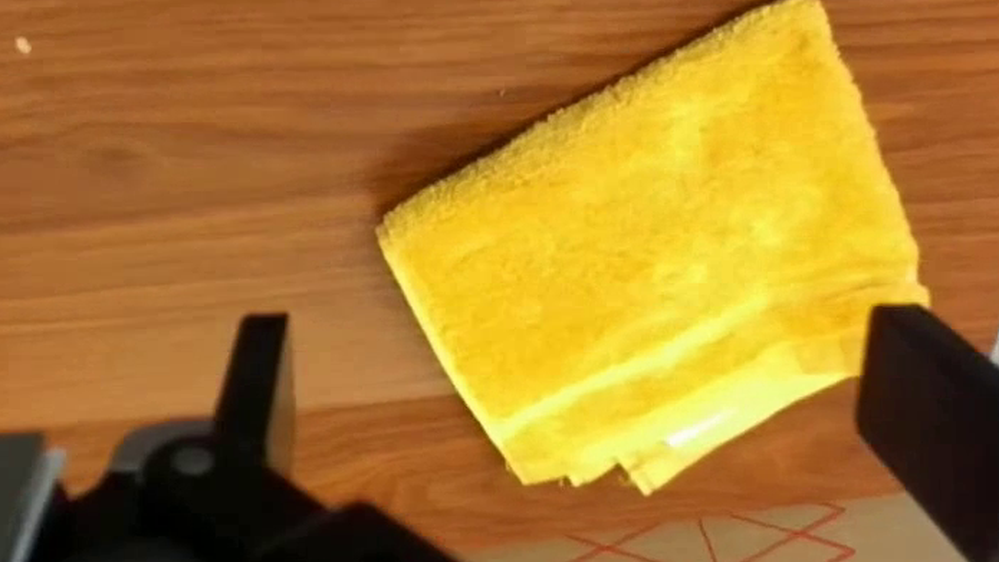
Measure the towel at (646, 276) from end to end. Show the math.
Actual size ≈ 18.7 cm
Edge pixels: (456, 386), (877, 144)
Size in the image = √((877 - 456)² + (386 - 144)²) = 486 px
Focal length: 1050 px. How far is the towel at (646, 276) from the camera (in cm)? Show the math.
Distance from the camera = focal length × actual size / size in the image = 1050 × 18.7 / 486 = 40.4 cm
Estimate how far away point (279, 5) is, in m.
0.360
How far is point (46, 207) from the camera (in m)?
0.390
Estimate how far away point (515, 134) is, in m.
0.399
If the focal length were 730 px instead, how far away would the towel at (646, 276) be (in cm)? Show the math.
Distance from the camera = focal length × actual size / size in the image = 730 × 18.7 / 486 = 28.1 cm
